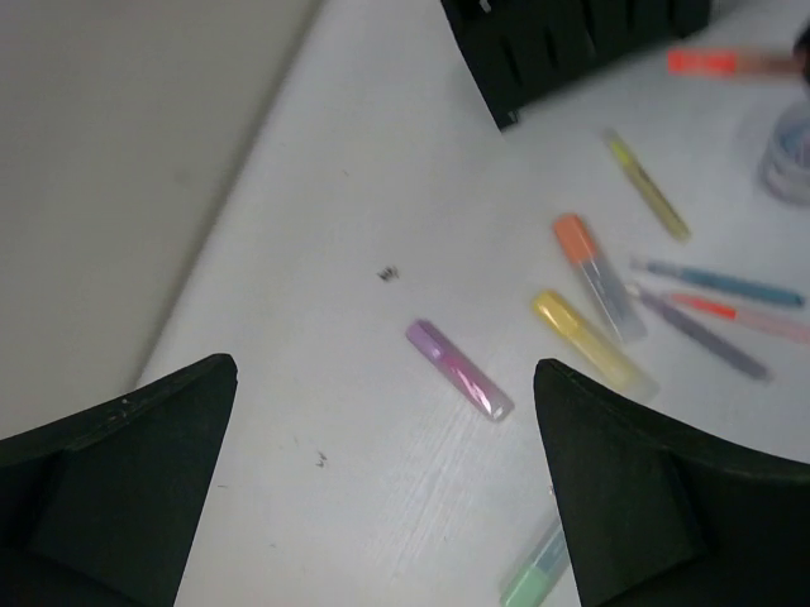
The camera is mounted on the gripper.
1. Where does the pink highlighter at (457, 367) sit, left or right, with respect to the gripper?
right
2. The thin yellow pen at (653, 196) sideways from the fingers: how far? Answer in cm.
right 21.1 cm
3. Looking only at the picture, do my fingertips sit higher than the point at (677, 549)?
yes
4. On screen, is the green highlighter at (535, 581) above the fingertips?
no
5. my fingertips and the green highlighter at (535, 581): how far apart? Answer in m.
about 0.318 m
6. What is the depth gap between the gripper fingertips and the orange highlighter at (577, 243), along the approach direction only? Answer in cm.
about 22.3 cm
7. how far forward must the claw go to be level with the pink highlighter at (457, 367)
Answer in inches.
about 6.3 in
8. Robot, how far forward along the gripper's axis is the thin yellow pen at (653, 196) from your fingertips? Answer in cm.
about 24.6 cm
